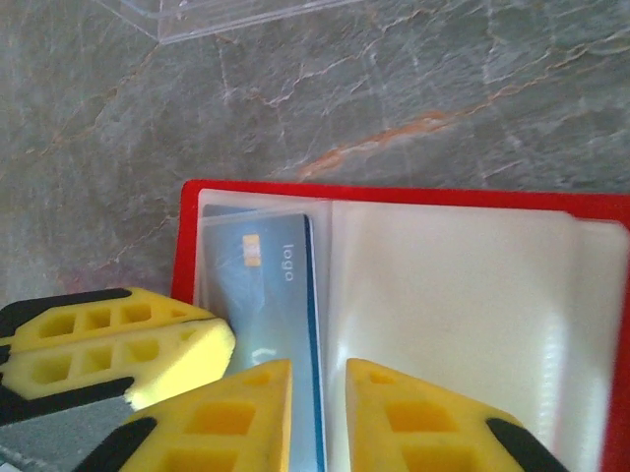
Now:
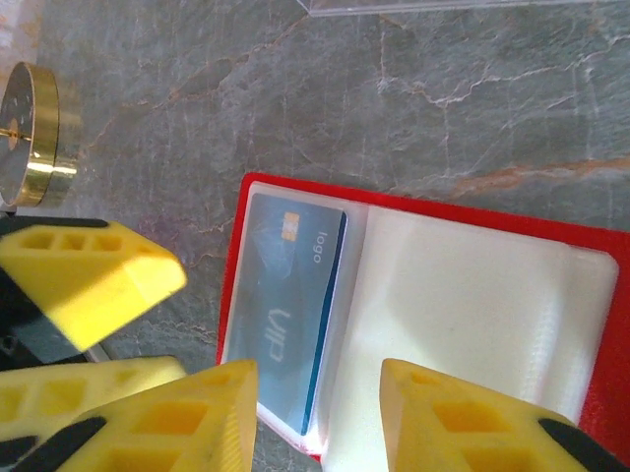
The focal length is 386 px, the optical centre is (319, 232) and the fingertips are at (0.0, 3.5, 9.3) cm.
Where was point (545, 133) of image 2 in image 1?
[353, 113]
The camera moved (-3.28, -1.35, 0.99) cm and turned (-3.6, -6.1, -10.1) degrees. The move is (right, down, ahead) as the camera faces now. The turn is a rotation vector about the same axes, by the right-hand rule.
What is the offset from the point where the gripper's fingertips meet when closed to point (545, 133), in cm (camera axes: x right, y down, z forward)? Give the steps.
Match in image 1: (353, 113)
Lens distortion: small
Corrected for the turn = (353, 113) rotated by (3.6, 6.1, 10.1) degrees = (419, 95)
Parallax in x = 419 - 545 = -126 px
Pixels from centre = 419 - 319 = 100 px
Depth = (focal length × move right - pixels from centre × move ahead) / parallax = (386 × (-3.28) - 100 × 0.99) / (-126) = (-1266.08 - 99) / (-126) = -1365.08 / (-126) = 10.8 cm
Right of the camera = (x - centre x) × depth / focal length = (545 - 319) × 10.8 / 386 = 6.3 cm
Down from the camera = (y - centre y) × depth / focal length = (133 - 232) × 10.8 / 386 = -2.8 cm
From the fingertips = (right, down, depth) - fingertips = (6.3, -2.8, 10.8) - (0.0, 3.5, 9.3) = (6.3, -6.3, 1.5) cm
If I closed now, would that point be between the fingertips? no
